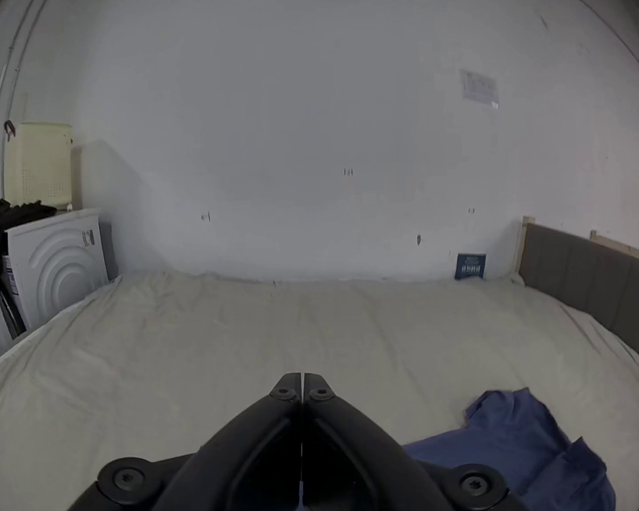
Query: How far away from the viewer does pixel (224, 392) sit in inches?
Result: Roughly 16.5 inches.
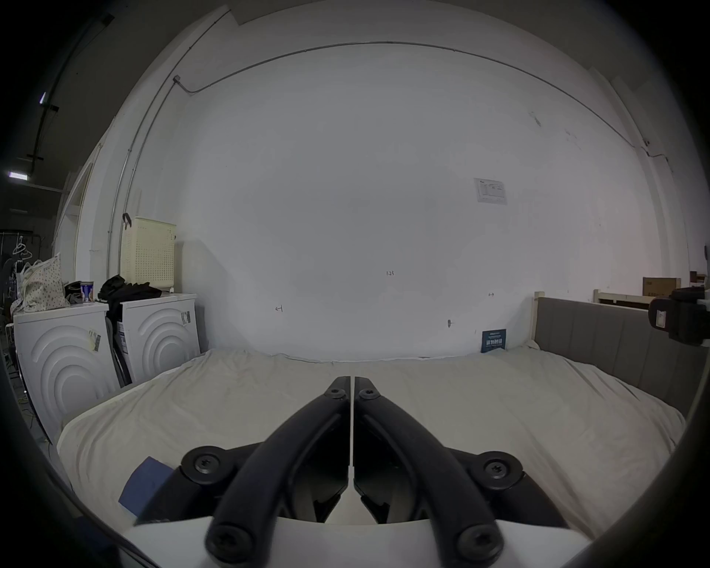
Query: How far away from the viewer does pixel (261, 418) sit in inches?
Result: Roughly 20.4 inches.
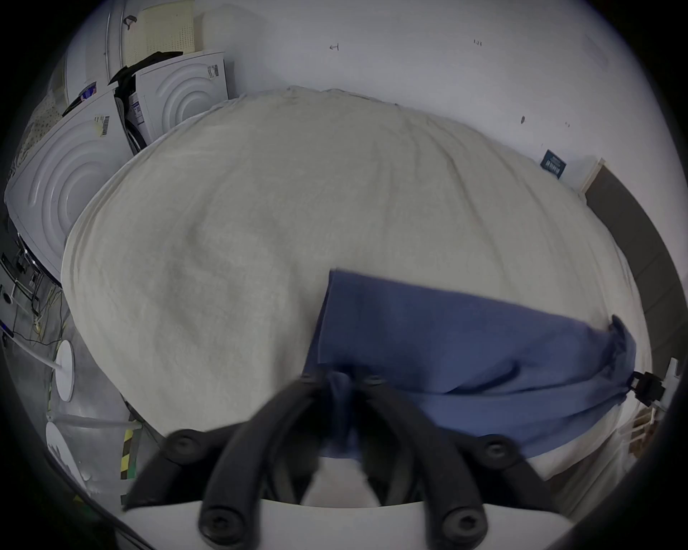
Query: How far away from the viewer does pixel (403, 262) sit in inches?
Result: Roughly 7.2 inches.
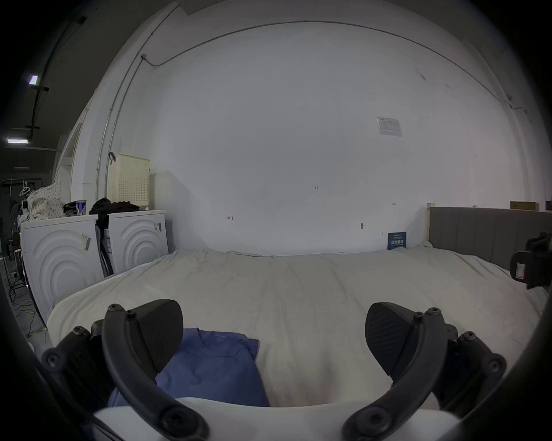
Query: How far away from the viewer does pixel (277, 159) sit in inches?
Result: Roughly 45.2 inches.
